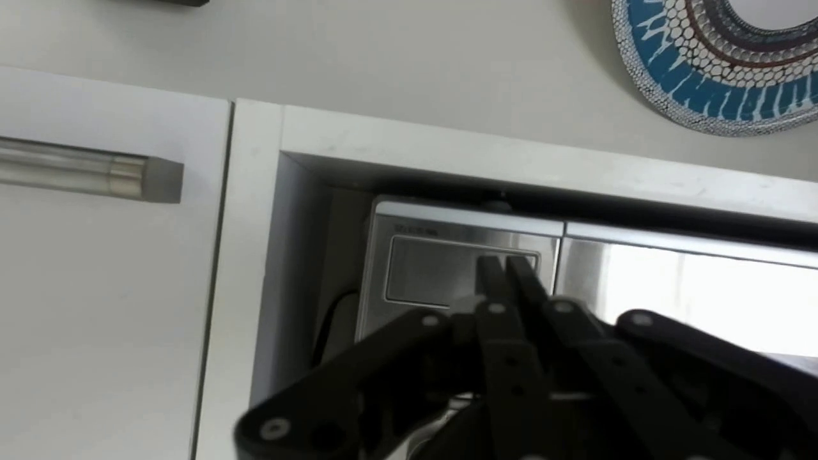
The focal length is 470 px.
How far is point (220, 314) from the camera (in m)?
0.19
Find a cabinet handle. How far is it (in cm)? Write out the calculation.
Pixel: (82, 172)
Edge pixels: (87, 193), (92, 149)
Apparent span = sqrt((92 - 87)^2 + (193 - 149)^2) = 44 px
Physical span ≈ 1.5 cm
Depth = focal length * physical span / apparent span = 470 * 1.5 / 44 = 16.0 cm
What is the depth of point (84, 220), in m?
0.18
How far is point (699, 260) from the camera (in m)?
0.22
